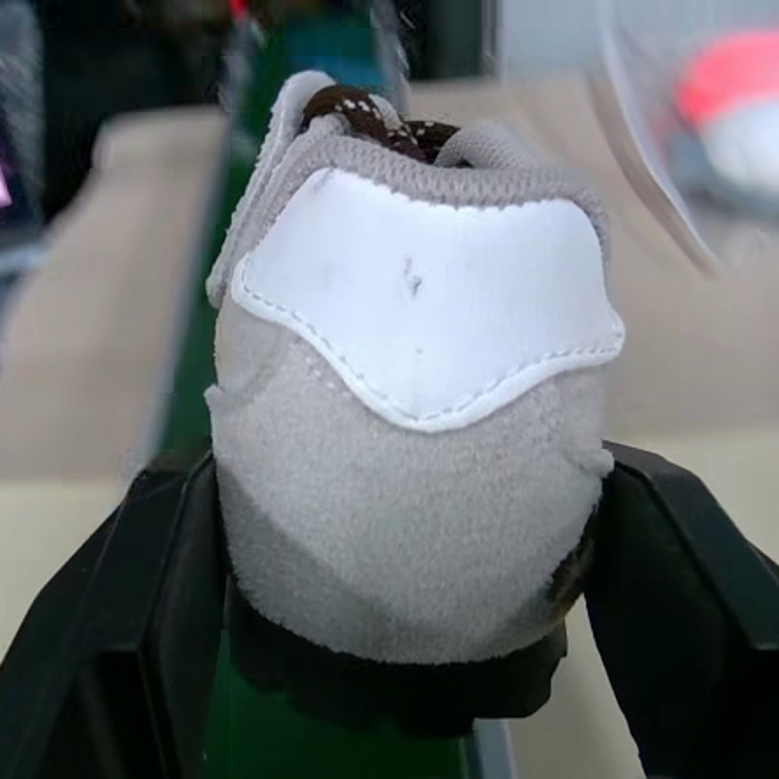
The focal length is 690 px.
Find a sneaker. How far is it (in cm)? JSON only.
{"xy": [413, 386], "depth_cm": 7.6}
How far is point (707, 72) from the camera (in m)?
0.412
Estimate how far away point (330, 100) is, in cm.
10.2
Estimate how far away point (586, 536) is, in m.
0.085
